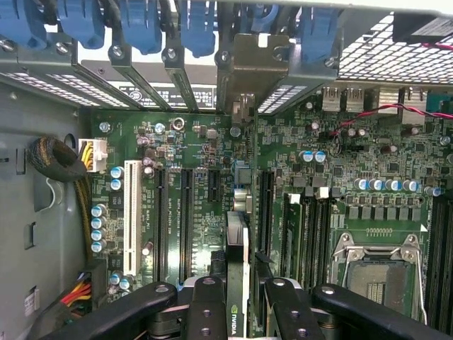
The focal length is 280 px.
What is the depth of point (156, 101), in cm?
18.4
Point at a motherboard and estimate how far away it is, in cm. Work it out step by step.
Pixel: (337, 202)
Opposite edges: (93, 189), (434, 211)
Apparent size = √((434 − 93)² + (211 − 189)²) = 342 px
Actual size ≈ 27.4 cm
Depth = focal length × actual size / apparent size = 280 × 27.4 / 342 = 22.4 cm
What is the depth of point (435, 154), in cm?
22.4
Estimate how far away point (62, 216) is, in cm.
18.9
